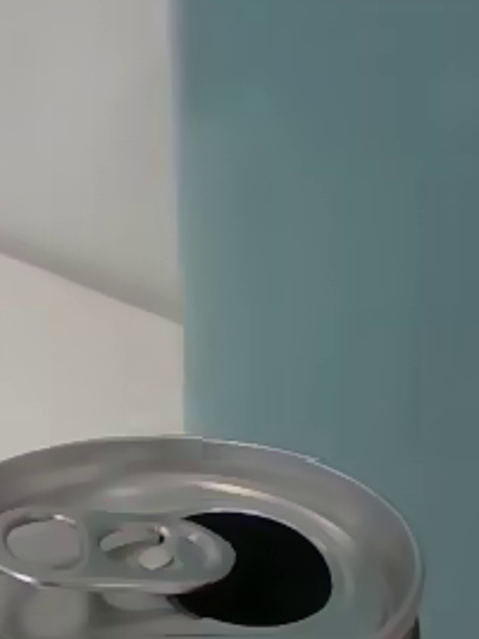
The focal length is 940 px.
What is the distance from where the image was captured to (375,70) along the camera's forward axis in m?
0.168

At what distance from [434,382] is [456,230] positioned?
31mm

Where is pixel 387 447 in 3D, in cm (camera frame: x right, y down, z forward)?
(3.1, 2.7, 19.7)

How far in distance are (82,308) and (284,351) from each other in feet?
0.935

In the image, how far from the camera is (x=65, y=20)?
45.7cm

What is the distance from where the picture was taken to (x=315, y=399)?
0.662 feet

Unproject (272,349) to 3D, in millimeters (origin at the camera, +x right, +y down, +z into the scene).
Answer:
(7, 7, 205)

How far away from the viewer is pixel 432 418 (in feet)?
0.626

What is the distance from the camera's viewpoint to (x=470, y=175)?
0.169m

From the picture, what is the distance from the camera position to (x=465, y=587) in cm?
20.6

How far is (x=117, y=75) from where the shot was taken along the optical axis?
0.446 m

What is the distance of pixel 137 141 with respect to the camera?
45.0 centimetres

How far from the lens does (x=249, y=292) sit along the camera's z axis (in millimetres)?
206

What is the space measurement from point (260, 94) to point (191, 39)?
2.4 centimetres

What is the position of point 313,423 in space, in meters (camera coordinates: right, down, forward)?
(0.016, 0.023, 0.204)
